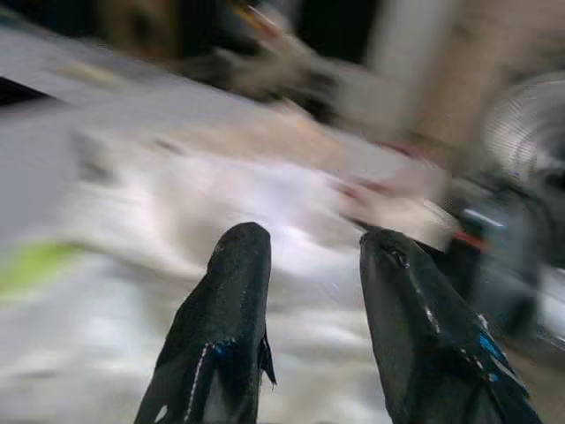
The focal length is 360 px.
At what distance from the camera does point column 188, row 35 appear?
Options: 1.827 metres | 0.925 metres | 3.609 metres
0.925 metres
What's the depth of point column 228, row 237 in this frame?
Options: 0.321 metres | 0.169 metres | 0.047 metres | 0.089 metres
0.089 metres
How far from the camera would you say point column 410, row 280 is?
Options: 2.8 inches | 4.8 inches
2.8 inches
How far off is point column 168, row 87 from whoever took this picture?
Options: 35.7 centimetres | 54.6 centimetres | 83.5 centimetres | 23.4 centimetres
83.5 centimetres
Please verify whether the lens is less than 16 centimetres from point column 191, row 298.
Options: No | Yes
Yes
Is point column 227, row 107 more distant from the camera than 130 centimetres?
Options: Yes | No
No
